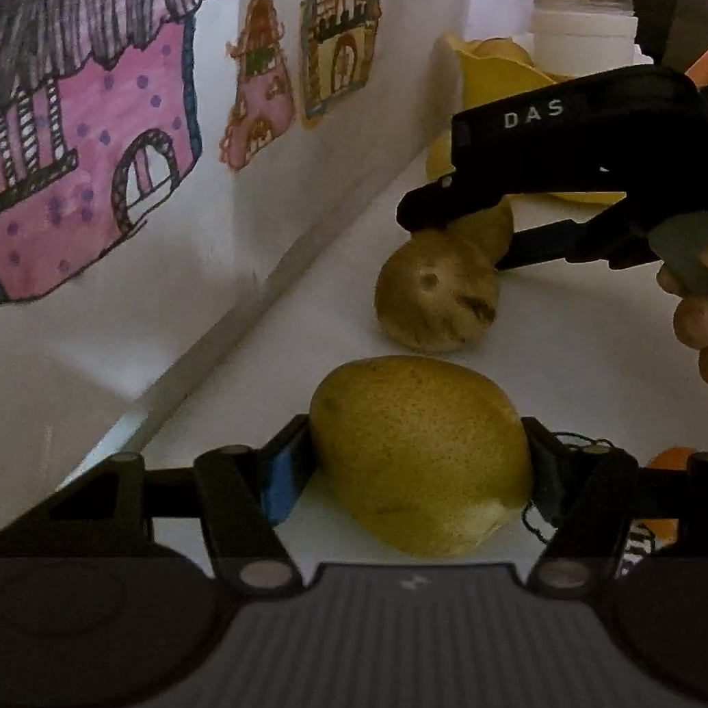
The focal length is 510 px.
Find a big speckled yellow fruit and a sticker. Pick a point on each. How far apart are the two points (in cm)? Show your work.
Big speckled yellow fruit: at (419, 442), depth: about 11.6 cm
Sticker: at (264, 109), depth: about 15.7 cm
Offset in the image plane: about 11.1 cm
Depth offset = 15.7 - 11.6 = 4.1 cm
Total distance = sqrt(offset in the image plane^2 + depth offset^2) = sqrt(11.1^2 + 4.1^2) = 11.8 cm
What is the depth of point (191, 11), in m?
0.107
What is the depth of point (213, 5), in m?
0.114
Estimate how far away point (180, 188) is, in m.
0.127
